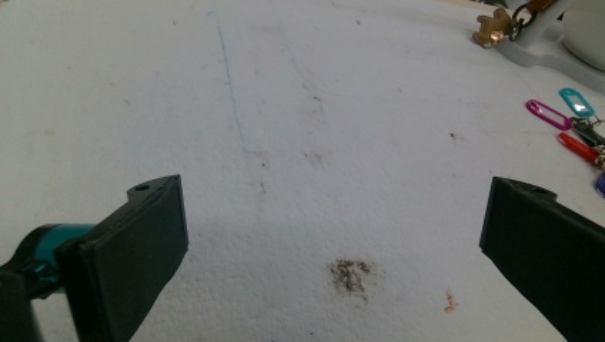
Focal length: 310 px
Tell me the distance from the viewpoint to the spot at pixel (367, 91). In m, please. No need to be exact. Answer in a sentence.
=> From the lens, the spot at pixel (367, 91) is about 0.25 meters away.
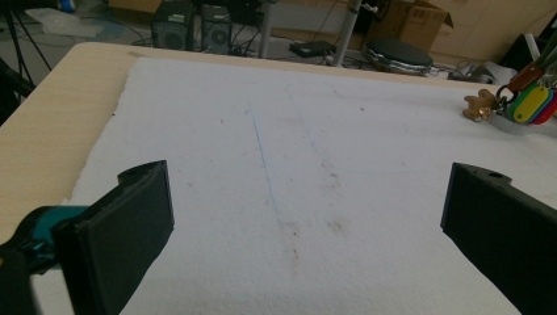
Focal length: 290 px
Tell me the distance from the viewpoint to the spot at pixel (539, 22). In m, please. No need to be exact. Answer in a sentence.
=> From the lens, the spot at pixel (539, 22) is about 2.25 meters away.
